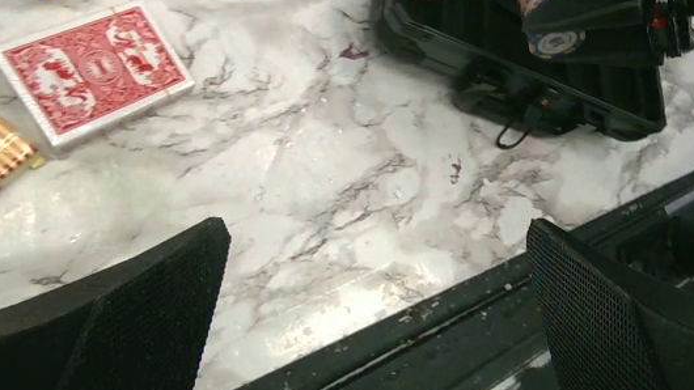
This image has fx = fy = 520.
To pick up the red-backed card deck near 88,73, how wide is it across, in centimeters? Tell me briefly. The true width of the red-backed card deck near 88,73 is 9cm.
